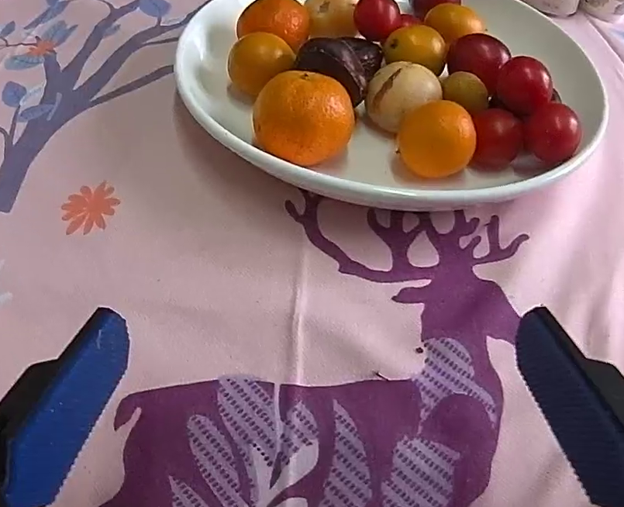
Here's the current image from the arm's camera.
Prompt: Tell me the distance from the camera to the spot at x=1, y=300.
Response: approximately 18.4 centimeters

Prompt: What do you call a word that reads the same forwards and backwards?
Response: A palindrome.

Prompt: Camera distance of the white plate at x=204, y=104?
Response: approximately 22.2 centimeters

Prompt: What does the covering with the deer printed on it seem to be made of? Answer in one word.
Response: Fabric.

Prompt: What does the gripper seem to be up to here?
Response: It seems to be getting ready to pick up or place some fruit.

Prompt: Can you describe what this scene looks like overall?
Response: A white oval dish holding orange, red, pale and dark round fruits sits on a pink tablecloth. The cloth is printed with a purple deer, a bluish tree and a small orange flower. Two blue and black gripper fingers reach in from the lower left and right.

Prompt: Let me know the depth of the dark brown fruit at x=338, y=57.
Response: approximately 21.8 centimeters

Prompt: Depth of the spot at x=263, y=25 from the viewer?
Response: approximately 25.3 centimeters

